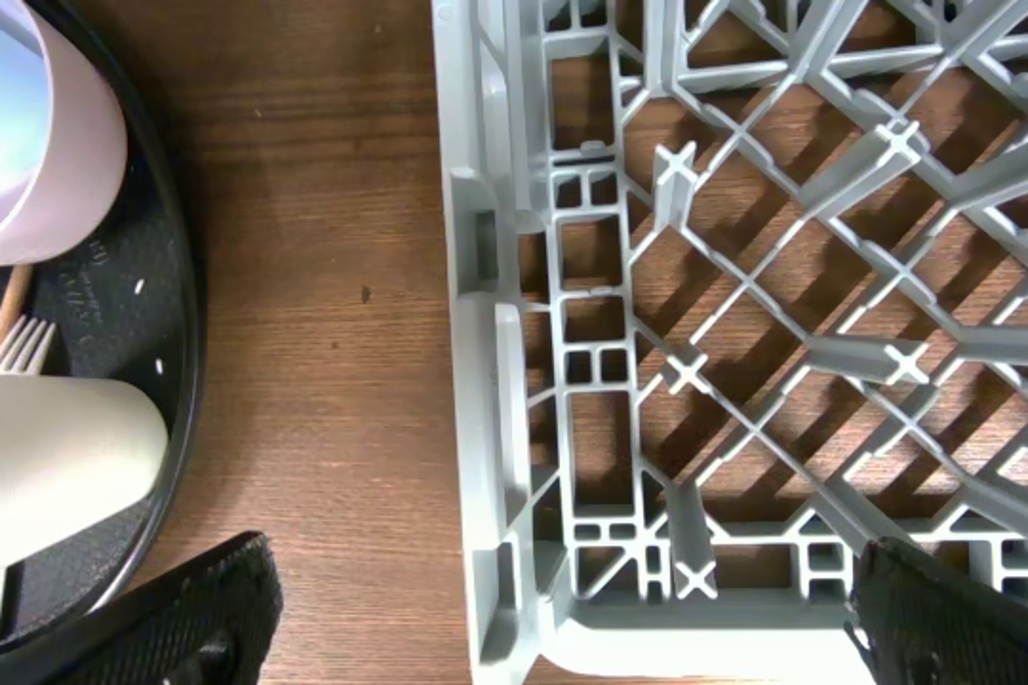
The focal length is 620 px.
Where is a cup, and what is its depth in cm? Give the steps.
Position in the image: (63, 434)
Endpoints: (65, 377), (65, 537)
Span in pixels = 537 - 377 = 160 px
Physical span ≈ 6.1 cm
Distance from the camera = focal length × physical span / span in pixels = 620 × 6.1 / 160 = 23.6 cm
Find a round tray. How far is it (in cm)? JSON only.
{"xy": [118, 293], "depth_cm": 28.1}
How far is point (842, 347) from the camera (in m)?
0.184
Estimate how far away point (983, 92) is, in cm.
22.9
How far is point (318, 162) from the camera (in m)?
0.271
